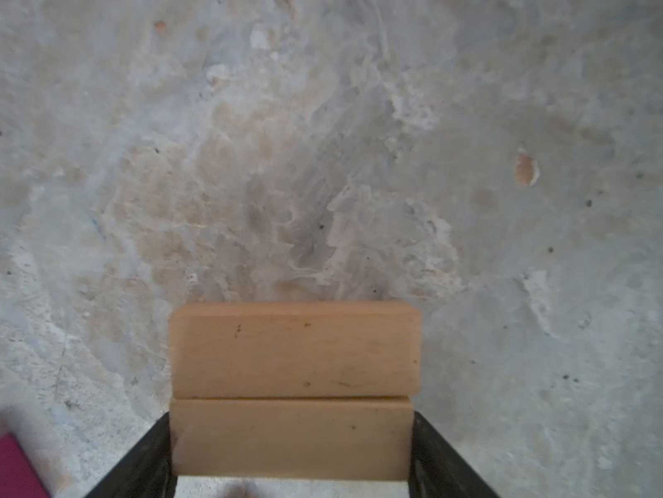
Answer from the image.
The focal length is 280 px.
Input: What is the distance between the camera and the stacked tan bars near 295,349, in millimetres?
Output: Somewhere near 80 mm.
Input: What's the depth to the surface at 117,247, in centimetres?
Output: Roughly 8.4 cm.
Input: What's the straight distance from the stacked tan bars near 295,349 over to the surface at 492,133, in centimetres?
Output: That's roughly 9.0 cm.
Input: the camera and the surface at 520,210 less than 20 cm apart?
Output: Yep
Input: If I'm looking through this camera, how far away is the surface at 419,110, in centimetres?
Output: About 9.7 cm.
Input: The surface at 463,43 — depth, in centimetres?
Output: I'd estimate 9.8 cm.
